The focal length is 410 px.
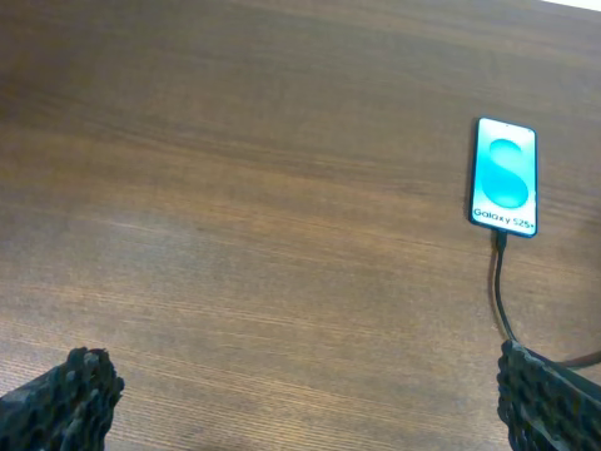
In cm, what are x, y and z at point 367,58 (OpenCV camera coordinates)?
(9.2, -22.8, 55.2)

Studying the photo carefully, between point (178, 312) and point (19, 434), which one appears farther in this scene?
point (178, 312)

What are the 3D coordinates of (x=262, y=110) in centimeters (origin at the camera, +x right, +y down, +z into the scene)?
(-4.6, -13.9, 49.7)

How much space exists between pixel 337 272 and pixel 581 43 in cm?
54.7

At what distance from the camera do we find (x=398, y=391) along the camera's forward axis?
36.6cm

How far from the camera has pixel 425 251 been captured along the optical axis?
1.410ft

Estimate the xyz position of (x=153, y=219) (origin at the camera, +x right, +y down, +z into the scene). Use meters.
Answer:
(-0.151, -0.006, 0.422)

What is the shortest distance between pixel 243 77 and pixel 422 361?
1.293 feet

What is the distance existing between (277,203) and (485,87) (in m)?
0.339

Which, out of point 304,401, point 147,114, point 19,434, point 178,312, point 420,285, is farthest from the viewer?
point 147,114

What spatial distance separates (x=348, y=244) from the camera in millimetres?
427

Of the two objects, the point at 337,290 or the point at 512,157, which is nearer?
the point at 337,290

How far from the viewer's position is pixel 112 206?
42.6 cm

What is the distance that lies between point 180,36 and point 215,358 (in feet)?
1.371

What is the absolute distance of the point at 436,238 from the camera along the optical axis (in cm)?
43.8

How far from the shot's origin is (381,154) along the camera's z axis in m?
0.482

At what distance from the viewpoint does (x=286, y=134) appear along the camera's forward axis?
0.484 m

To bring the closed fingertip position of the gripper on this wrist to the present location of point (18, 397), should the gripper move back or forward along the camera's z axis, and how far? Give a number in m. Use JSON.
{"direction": "back", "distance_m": 0.026}

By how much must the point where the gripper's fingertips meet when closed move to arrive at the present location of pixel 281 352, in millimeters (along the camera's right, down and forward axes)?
(-19, 83, 279)

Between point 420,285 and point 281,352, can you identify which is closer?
point 281,352

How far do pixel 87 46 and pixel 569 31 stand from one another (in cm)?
70.0

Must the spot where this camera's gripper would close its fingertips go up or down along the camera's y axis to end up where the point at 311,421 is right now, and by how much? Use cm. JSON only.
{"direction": "down", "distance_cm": 13.6}

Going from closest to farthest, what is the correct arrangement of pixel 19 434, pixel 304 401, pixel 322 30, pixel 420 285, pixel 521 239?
pixel 19 434 → pixel 304 401 → pixel 420 285 → pixel 521 239 → pixel 322 30

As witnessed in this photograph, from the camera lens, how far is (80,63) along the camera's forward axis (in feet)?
1.668

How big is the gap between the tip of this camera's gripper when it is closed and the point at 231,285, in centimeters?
31.2

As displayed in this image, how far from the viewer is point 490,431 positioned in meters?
0.357

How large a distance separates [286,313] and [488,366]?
200mm
